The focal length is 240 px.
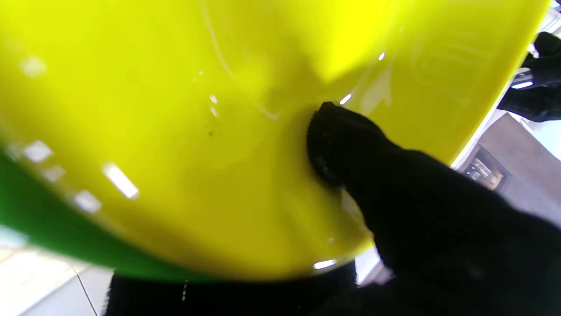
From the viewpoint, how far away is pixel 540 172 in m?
0.829

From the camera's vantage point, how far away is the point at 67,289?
48.5cm

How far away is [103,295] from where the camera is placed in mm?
494

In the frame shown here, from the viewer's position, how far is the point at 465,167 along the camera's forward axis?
0.763 meters

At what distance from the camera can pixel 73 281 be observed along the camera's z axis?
491 mm

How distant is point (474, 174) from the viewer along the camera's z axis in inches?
30.11

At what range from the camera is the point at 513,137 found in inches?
33.31

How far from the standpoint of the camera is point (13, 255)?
24.3cm

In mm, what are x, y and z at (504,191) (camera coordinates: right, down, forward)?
(786, 116, 793)

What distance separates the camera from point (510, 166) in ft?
2.707
